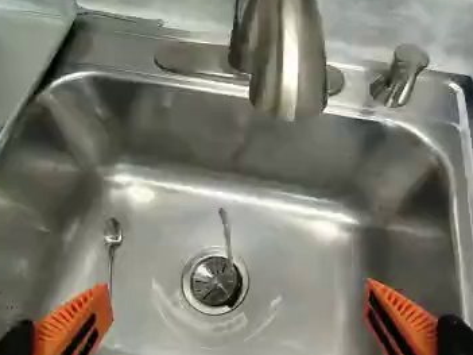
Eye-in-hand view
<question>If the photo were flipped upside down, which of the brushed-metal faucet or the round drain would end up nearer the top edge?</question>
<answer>the round drain</answer>
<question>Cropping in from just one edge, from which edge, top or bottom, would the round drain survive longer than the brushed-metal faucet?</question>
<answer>top</answer>
